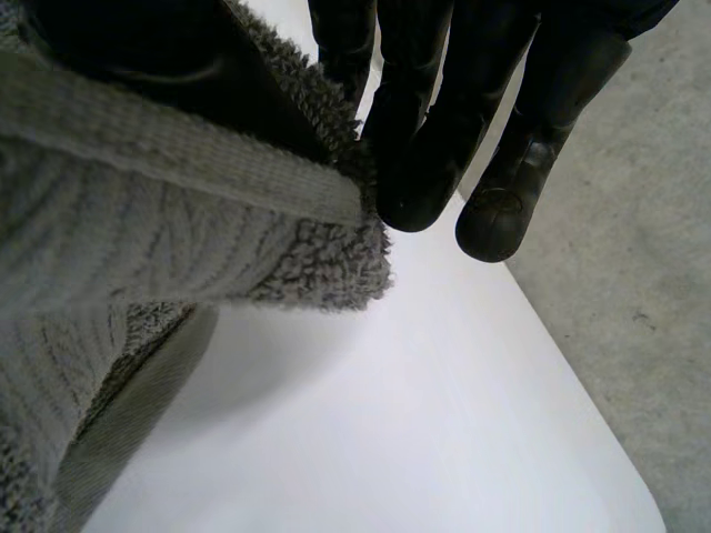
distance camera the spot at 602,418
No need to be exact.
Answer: 579 millimeters
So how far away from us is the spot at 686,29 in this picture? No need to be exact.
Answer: 467 millimeters
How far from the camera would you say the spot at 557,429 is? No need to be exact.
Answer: 442 millimeters
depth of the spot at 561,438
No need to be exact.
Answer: 439 millimeters
